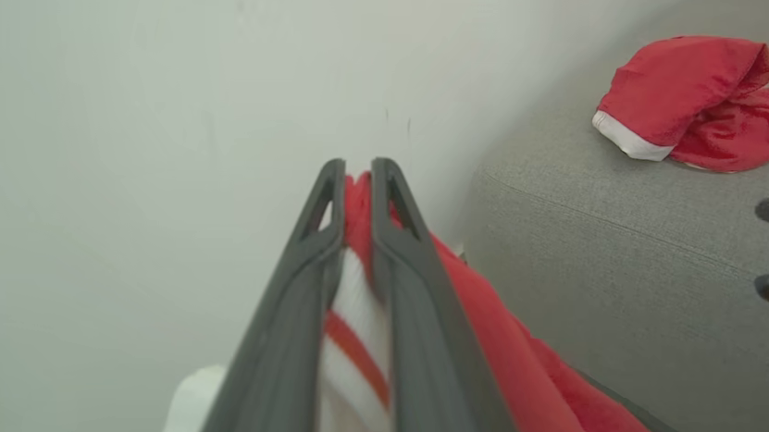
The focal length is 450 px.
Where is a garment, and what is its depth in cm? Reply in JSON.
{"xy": [688, 109], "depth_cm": 41.9}
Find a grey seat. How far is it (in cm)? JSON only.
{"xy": [622, 246], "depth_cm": 44.0}
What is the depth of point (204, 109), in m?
0.497
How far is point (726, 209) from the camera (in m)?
0.399
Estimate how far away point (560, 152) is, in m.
0.538
